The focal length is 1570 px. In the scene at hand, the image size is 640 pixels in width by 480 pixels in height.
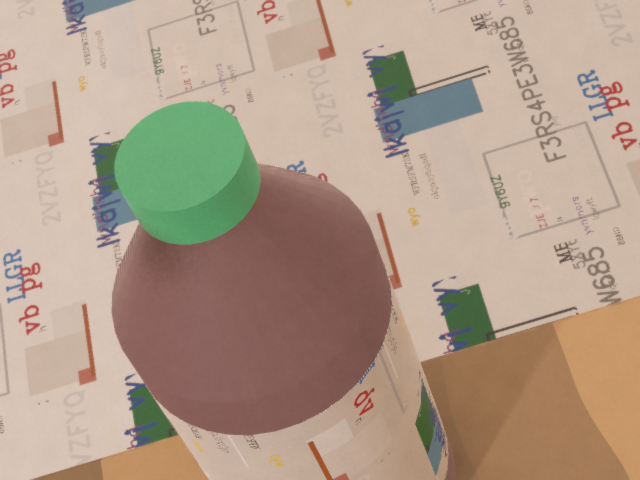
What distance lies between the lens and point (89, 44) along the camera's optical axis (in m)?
1.746

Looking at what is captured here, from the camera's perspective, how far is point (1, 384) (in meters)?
1.517

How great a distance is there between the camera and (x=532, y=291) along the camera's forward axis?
1437 mm

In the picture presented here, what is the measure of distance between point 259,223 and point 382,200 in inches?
46.50

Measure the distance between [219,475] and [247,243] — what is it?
0.280 feet

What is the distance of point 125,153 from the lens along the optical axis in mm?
349

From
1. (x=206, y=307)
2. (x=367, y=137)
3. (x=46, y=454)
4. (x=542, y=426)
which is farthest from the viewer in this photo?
(x=367, y=137)

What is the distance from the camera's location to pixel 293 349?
36.4cm

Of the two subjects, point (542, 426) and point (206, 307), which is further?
point (542, 426)

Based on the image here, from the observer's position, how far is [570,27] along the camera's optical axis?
62.97 inches

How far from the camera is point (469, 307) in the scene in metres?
1.443

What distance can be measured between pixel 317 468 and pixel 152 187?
97 millimetres

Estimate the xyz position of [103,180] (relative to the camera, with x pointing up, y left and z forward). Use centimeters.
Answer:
(6.2, 22.5, 163.1)

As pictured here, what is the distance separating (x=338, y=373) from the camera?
0.374 meters

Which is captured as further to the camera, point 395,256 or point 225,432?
point 395,256

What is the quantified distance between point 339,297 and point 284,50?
132.3 cm

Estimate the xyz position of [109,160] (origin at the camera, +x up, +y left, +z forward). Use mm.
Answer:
(83, 220, 1644)
